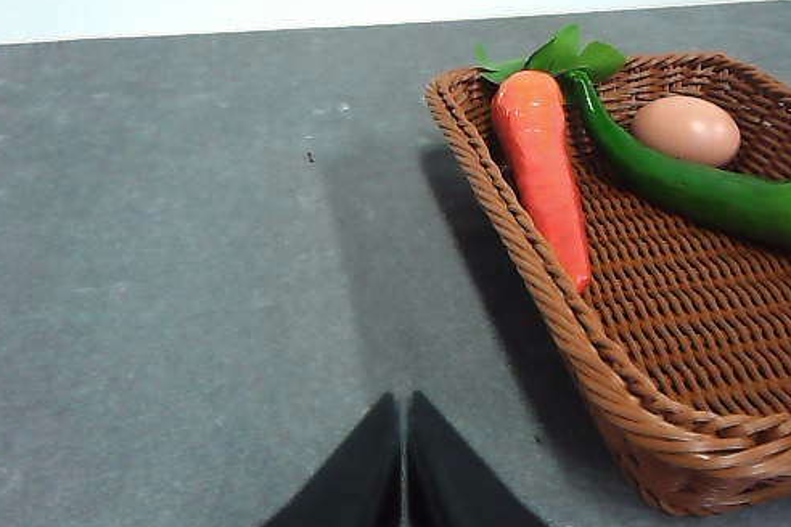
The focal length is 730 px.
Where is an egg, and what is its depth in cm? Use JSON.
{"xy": [687, 130], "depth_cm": 40.4}
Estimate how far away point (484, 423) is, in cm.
28.3
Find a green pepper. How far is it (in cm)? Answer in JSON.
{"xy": [706, 190], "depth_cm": 36.4}
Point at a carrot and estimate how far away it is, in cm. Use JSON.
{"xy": [544, 166], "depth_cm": 35.9}
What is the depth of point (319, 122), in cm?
52.6
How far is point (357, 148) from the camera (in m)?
0.489
